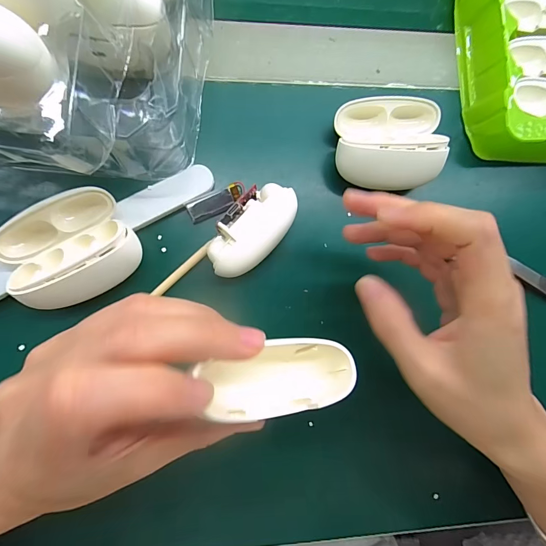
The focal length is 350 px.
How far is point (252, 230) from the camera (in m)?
0.20
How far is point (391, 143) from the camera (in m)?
0.20
